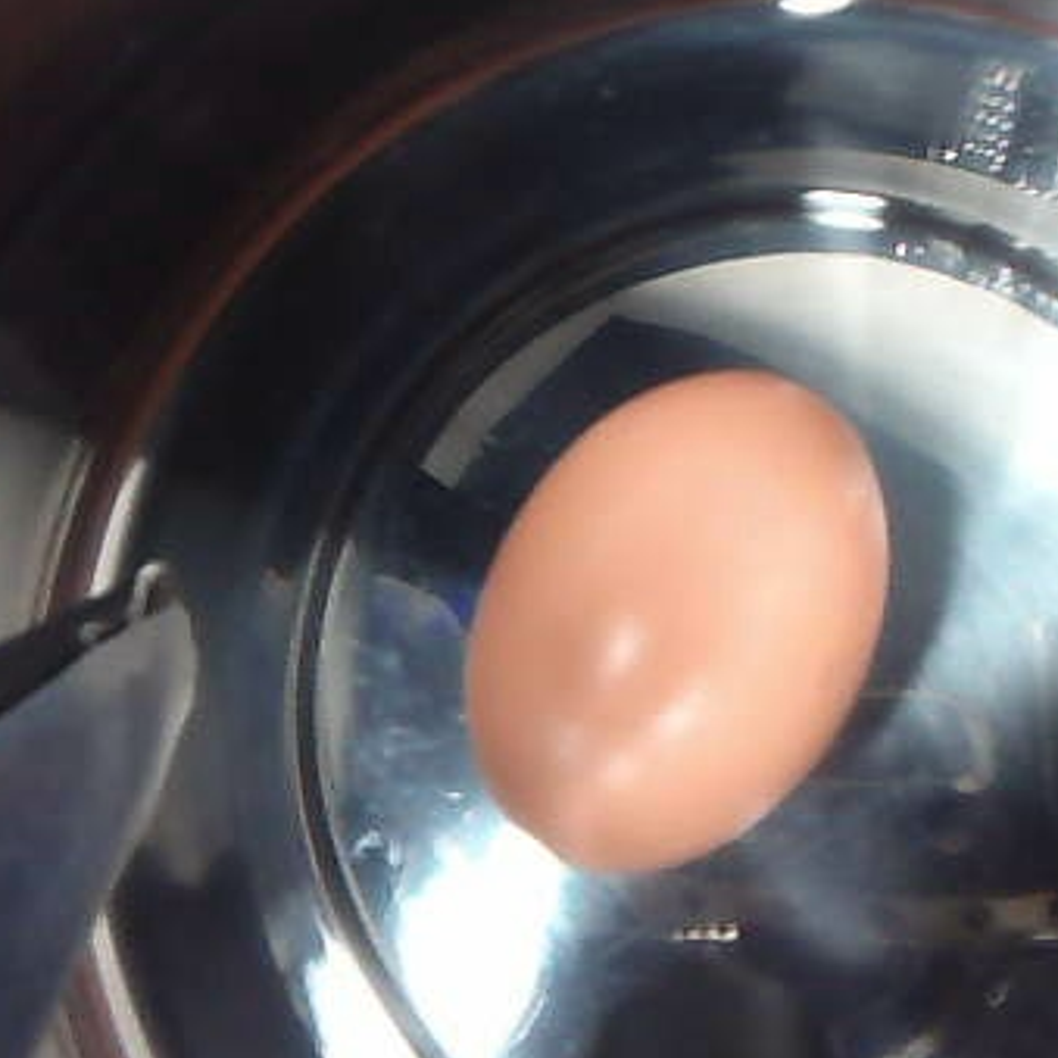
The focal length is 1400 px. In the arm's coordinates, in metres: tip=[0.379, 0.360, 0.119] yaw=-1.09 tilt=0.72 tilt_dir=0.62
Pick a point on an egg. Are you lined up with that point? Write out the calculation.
Egg: at (681, 619)
Going straight down, the gripper lands at: (690, 619)
Offset right in the image ≈ -0.001 m
Offset up in the image ≈ 0.000 m
Image right, in the arm's axes = (cos(yaw), sin(yaw)) = (cos(-1.09), sin(-1.09)) = (0.462, -0.887)
Image up, in the arm's axes = (-sin(yaw), cos(yaw)) = (0.887, 0.462)
Move = offset right · image right + offset up · image up = -0.001 · (0.462, -0.887) + 0.000 · (0.887, 0.462) = (0.000, 0.001) m
New position = tip + move = (0.379, 0.360) + (0.000, 0.001) = (0.379, 0.361) m
Distance to move = √(0.000² + 0.001²) = 0.001 m
Lined up (within 0.02 m)? 0.001 < 0.02, so yes
